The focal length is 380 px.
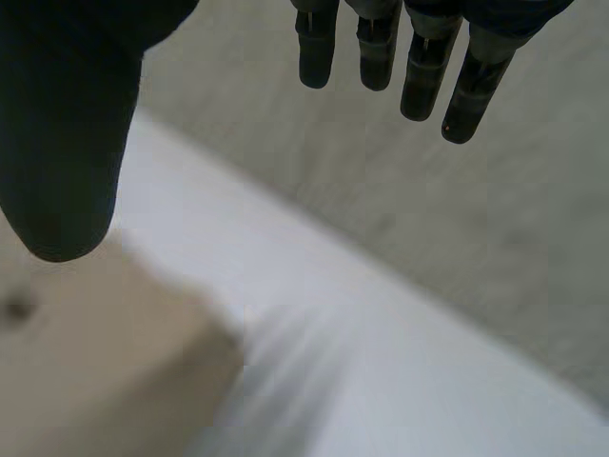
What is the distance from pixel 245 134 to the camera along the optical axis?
0.730 meters

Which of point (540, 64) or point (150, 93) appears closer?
point (540, 64)

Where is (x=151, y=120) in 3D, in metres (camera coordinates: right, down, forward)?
(-0.293, -0.206, 0.733)

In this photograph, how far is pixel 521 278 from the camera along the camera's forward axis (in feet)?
1.925

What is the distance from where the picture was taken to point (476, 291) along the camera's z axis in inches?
24.33

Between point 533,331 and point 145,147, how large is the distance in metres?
0.699

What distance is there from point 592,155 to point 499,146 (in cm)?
11.9

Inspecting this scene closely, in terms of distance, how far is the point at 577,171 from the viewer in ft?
1.741

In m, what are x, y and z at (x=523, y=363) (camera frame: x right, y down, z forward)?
(0.333, 0.206, 0.555)

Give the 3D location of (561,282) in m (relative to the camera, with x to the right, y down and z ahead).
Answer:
(0.397, 0.087, 0.565)

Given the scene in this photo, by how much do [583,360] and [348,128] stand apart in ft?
1.716

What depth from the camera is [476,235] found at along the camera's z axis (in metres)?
0.601

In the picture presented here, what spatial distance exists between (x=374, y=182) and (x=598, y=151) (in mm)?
317

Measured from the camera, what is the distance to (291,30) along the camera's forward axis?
25.70 inches

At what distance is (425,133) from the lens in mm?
601

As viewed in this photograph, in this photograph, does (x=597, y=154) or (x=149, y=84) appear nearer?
(x=597, y=154)

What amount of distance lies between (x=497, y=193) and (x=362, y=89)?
27.3cm

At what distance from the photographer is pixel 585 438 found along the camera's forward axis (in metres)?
0.439

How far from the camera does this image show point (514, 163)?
56.0cm

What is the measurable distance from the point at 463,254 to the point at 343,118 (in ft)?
0.999

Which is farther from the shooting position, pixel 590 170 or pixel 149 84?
pixel 149 84
